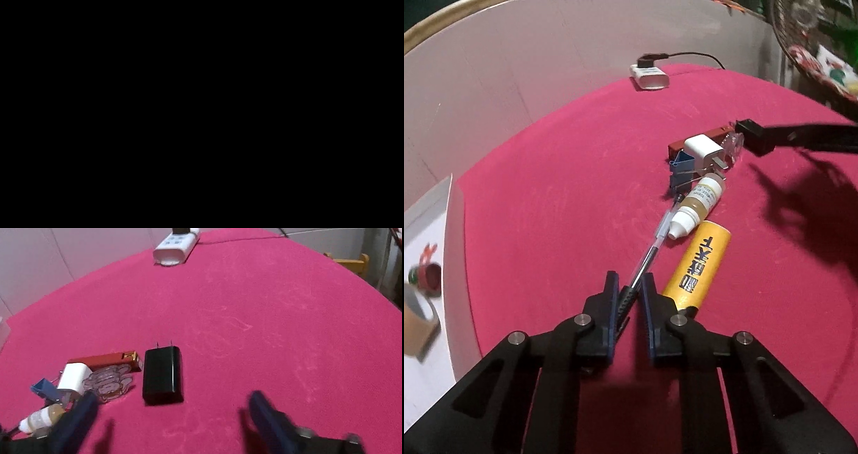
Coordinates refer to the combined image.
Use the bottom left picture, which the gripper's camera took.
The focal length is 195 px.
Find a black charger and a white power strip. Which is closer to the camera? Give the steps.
Black charger: pixel (163, 374), depth ≈ 14.2 cm
White power strip: pixel (177, 246), depth ≈ 29.2 cm
Compare the depths: 14.2 < 29.2
Closer: black charger
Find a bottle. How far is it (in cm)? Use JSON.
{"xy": [42, 419], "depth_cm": 13.4}
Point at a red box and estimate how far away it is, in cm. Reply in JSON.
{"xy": [109, 360], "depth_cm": 16.8}
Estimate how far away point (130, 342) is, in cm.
20.4
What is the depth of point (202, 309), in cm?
21.4
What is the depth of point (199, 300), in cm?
22.6
